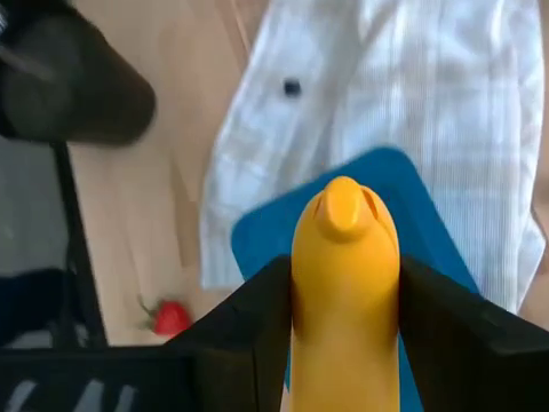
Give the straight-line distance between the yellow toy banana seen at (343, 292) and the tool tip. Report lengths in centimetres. 2.4
